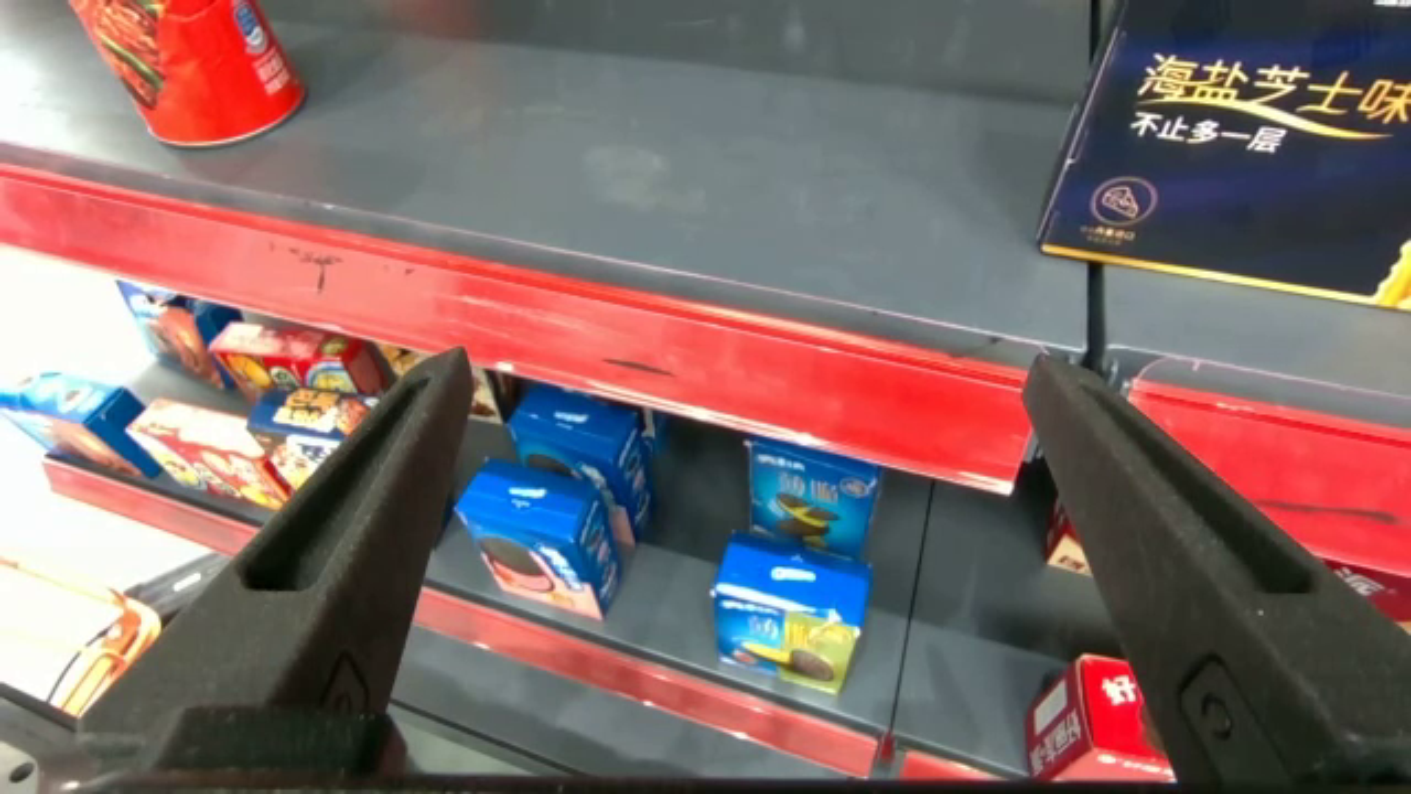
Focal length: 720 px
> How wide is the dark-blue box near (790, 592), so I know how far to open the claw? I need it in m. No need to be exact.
around 0.10 meters
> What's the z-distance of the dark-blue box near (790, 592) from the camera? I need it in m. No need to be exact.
around 0.49 meters
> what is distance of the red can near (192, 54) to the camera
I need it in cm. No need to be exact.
around 29 centimeters
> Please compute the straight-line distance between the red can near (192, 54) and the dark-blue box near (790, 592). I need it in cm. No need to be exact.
around 44 centimeters
